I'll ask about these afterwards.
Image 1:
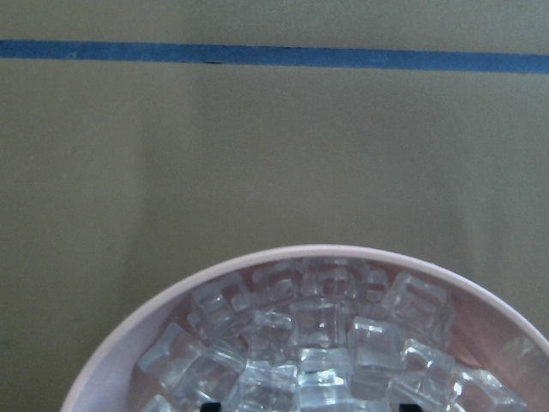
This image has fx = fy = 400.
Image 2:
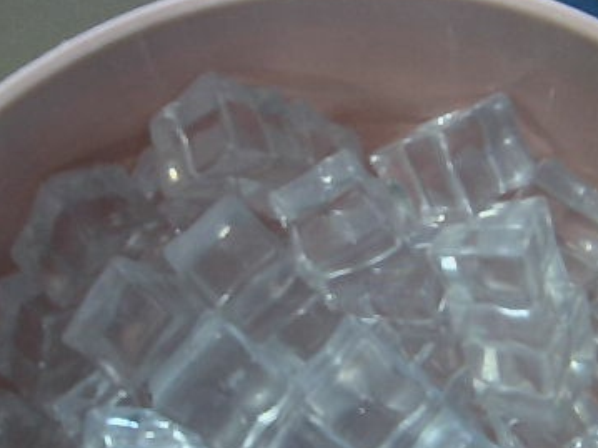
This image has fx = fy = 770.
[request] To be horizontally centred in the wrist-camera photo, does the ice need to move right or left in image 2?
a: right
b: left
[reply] b: left
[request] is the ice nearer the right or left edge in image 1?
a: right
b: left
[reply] a: right
